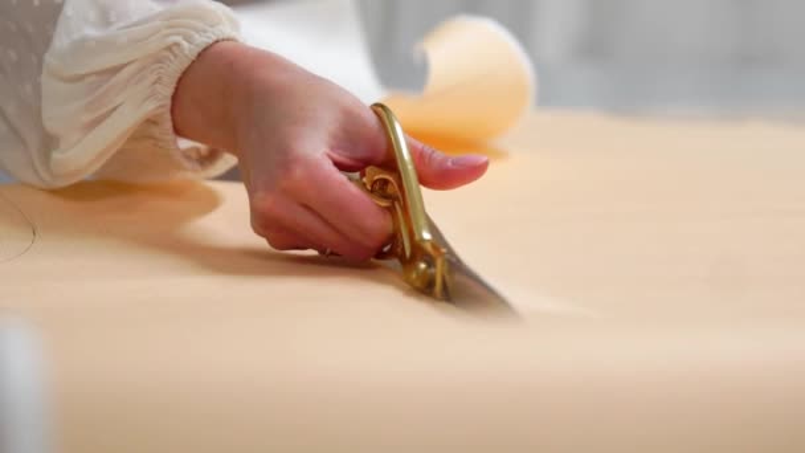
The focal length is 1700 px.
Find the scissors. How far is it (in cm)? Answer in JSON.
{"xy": [423, 233], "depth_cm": 92.8}
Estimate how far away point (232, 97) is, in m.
1.046
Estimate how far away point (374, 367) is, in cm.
80.8
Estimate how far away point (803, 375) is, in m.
0.824
